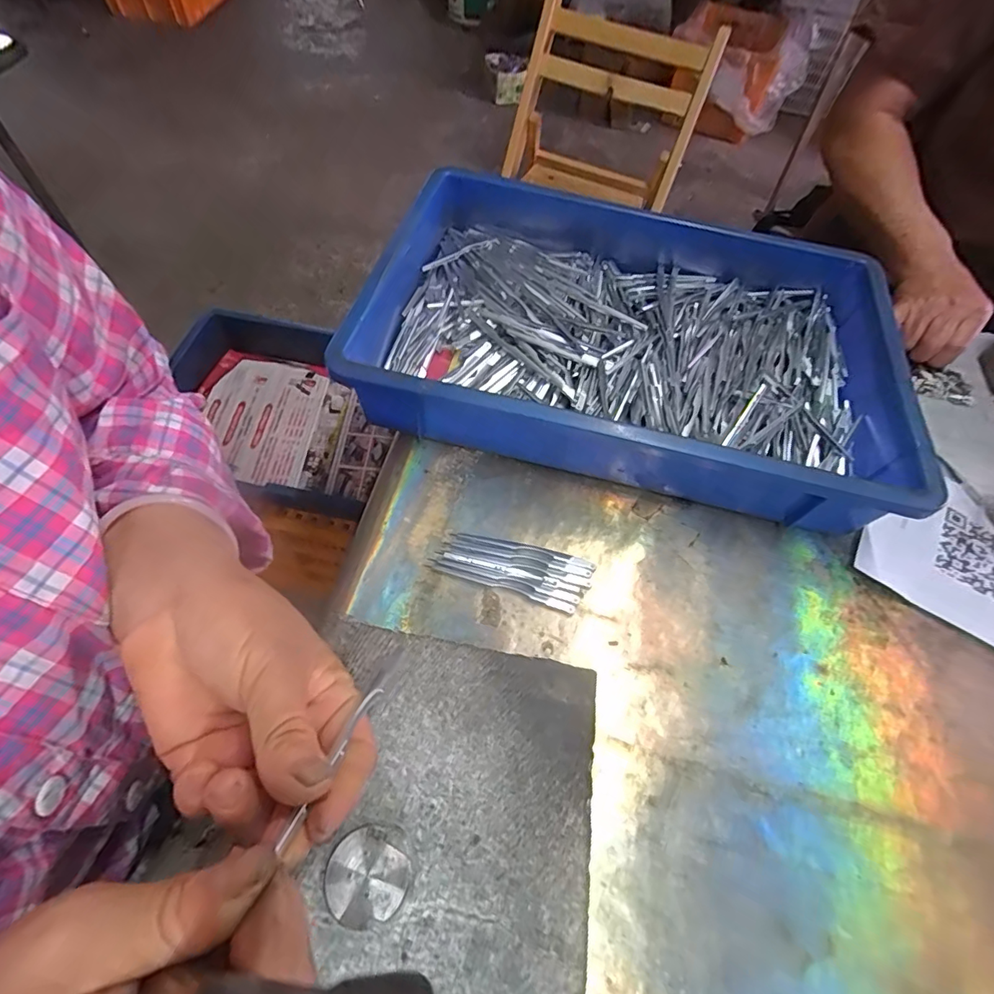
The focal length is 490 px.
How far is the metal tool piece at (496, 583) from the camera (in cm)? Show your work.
Edge pixels: (430, 565), (577, 606)
True size ≈ 10.9 cm
Apparent size = sqrt((577 - 430)^2 + (606 - 565)^2) = 153 px
Distance from the camera = focal length * true size / apparent size = 490 * 10.9 / 153 = 34.9 cm
